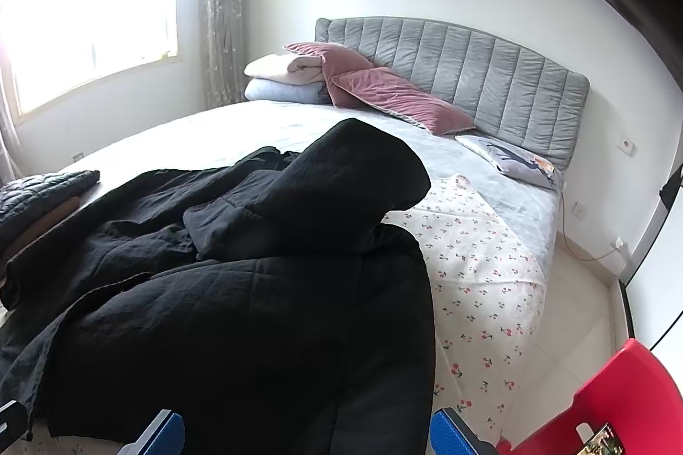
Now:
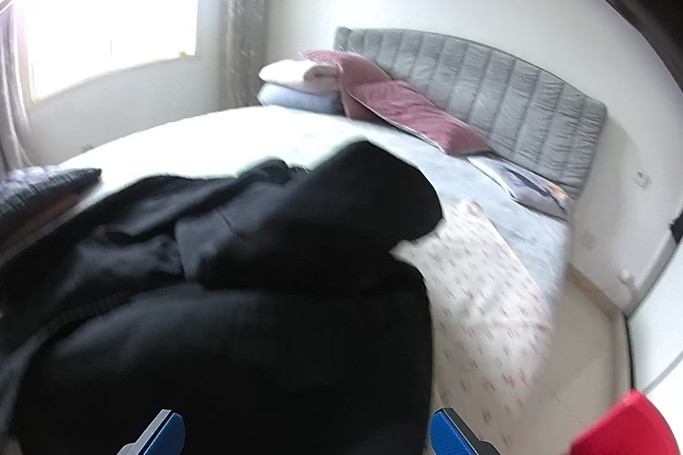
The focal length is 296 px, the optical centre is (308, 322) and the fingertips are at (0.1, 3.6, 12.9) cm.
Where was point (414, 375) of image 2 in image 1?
[416, 325]
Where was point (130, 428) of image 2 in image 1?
[152, 395]
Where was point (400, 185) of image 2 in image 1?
[390, 156]
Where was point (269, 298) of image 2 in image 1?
[277, 264]
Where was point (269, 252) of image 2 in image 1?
[274, 222]
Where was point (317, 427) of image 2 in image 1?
[330, 372]
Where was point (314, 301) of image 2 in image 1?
[318, 263]
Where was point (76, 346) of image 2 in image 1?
[95, 326]
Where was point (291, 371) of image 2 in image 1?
[302, 323]
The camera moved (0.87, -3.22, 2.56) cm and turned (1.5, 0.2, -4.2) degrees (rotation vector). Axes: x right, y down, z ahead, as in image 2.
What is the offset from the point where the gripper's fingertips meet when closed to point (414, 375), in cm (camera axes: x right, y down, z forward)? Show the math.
Same point in image 1: (416, 325)
Lens distortion: too large to triangulate
Depth ≈ 26.4 cm
Right of the camera ≈ 10.0 cm
Down from the camera ≈ 5.0 cm
From the fingertips = (right, down, depth) - fingertips = (10.0, 5.0, 26.4) - (0.1, 3.6, 12.9) = (9.9, 1.4, 13.5) cm
Between the fingers? no
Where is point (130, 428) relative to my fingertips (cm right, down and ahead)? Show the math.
Same point in image 1: (152, 395)
Lens distortion: too large to triangulate
Depth ≈ 17.0 cm
Right of the camera ≈ -12.5 cm
Down from the camera ≈ 7.4 cm
From the fingertips = (right, down, depth) - fingertips = (-12.5, 7.4, 17.0) - (0.1, 3.6, 12.9) = (-12.6, 3.8, 4.1) cm
Between the fingers? no
